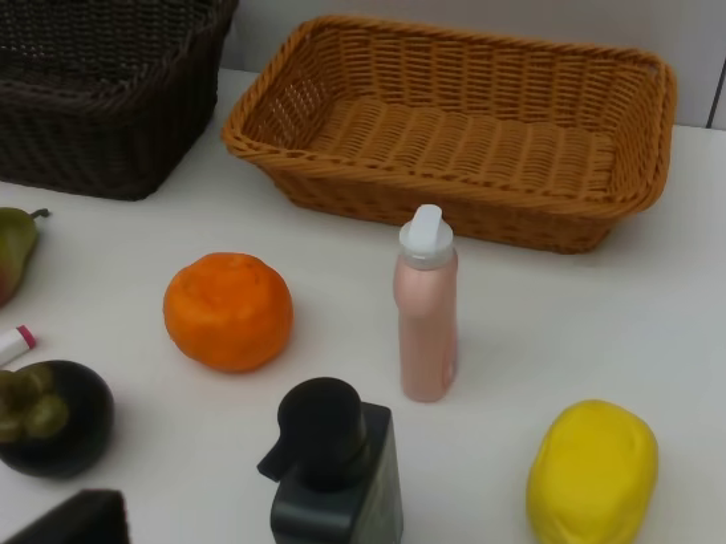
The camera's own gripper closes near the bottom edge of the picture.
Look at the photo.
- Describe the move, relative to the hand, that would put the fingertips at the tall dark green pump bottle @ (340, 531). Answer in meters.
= 0.036 left; 0.115 down; 0.152 forward
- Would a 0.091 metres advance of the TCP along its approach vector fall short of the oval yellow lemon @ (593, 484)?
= yes
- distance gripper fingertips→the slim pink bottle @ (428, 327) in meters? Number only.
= 0.303
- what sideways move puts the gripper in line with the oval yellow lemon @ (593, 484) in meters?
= 0.074 right
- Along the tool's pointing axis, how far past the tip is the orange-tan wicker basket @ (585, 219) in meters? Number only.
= 0.390
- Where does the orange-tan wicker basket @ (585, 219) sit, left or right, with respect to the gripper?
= right
